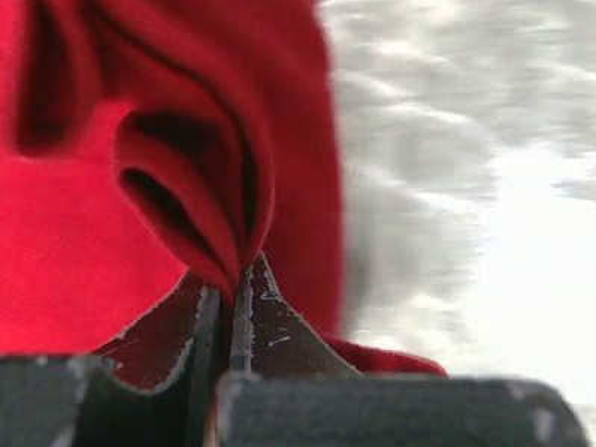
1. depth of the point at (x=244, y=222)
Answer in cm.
Roughly 12.9 centimetres.
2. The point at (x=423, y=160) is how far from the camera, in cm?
Roughly 20.9 centimetres.
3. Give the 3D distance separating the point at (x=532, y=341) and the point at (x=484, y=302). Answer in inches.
Roughly 0.8 inches.
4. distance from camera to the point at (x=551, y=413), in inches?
Roughly 1.3 inches.
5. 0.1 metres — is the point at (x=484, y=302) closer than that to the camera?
No.
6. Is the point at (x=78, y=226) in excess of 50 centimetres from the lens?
No.
